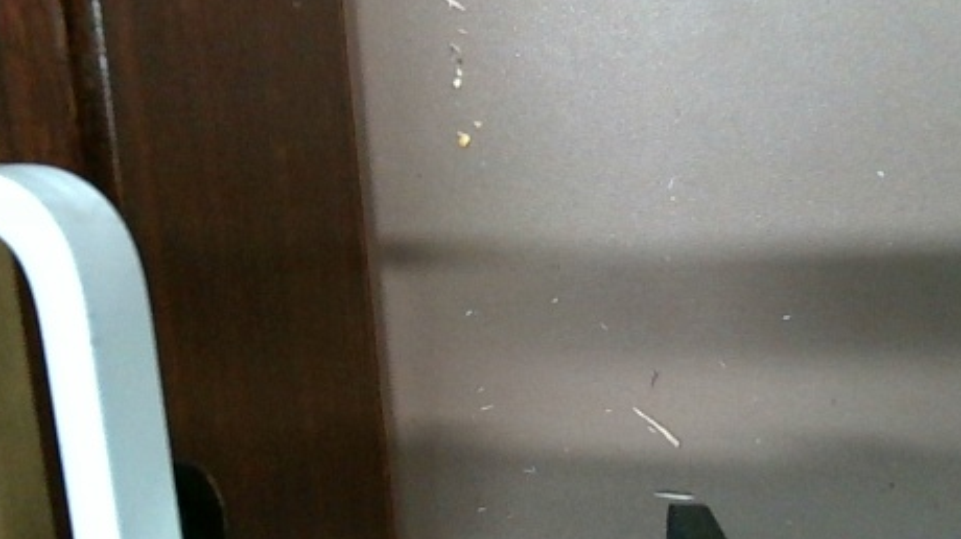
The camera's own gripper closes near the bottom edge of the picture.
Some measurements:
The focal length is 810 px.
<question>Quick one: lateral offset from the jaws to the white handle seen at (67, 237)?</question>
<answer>For the white handle: 43 millimetres left.</answer>
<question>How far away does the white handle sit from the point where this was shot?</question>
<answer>Maybe 104 millimetres.</answer>
